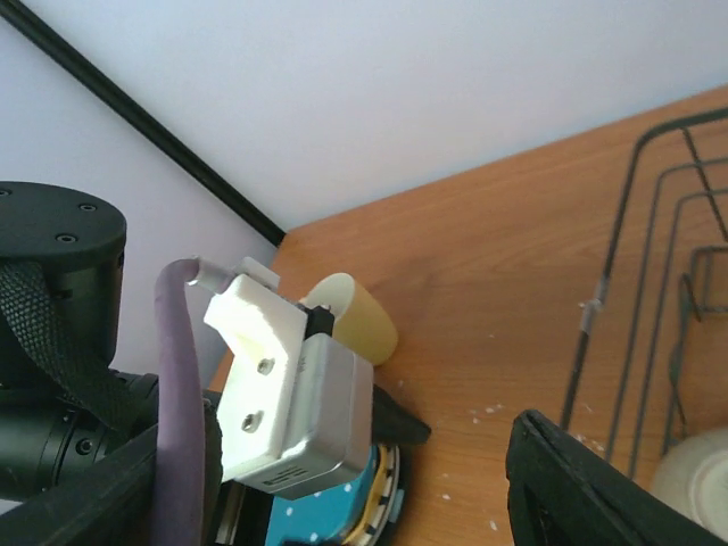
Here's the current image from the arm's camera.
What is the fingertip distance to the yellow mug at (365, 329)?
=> About 39.6 centimeters straight-line.
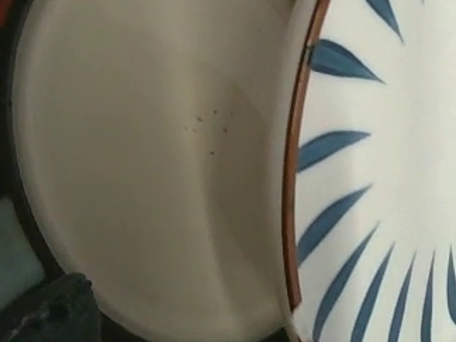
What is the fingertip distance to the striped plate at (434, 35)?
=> About 11.5 centimeters straight-line.
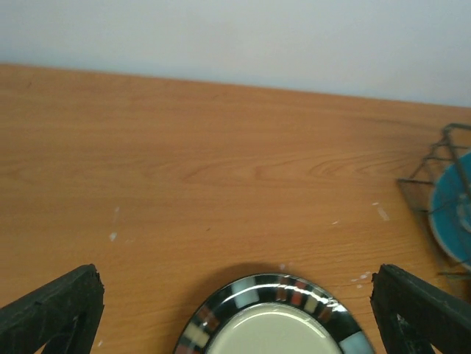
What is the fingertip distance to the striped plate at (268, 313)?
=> About 24.6 centimeters straight-line.
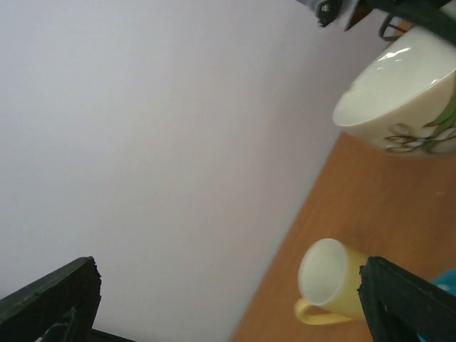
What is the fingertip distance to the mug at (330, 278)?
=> About 32.1 centimeters straight-line.
